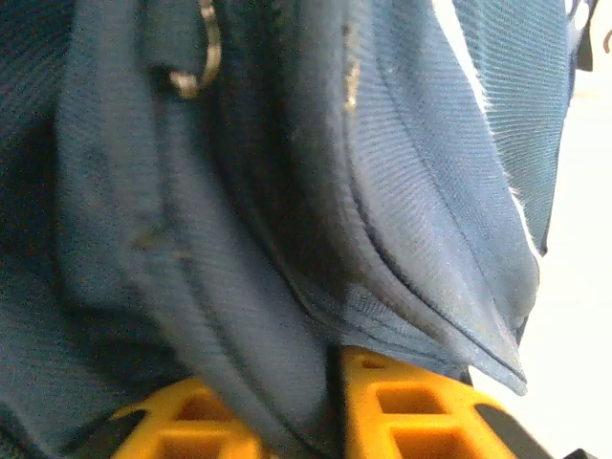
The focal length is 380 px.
The image puts point (426, 323) at a depth of 3.0 inches.
From the lens, point (332, 390) is about 2.8 inches away.
From the lens, point (581, 154) is about 29.6 inches away.
Point (239, 366) and point (391, 248) are 1.3 inches apart.
From the look of it, point (391, 248) is 2.6 inches from the camera.
The image puts point (239, 366) at a depth of 2.2 inches.
In camera coordinates, point (183, 381) has a depth of 2.9 inches.
Point (422, 313) appears at a camera distance of 2.9 inches.
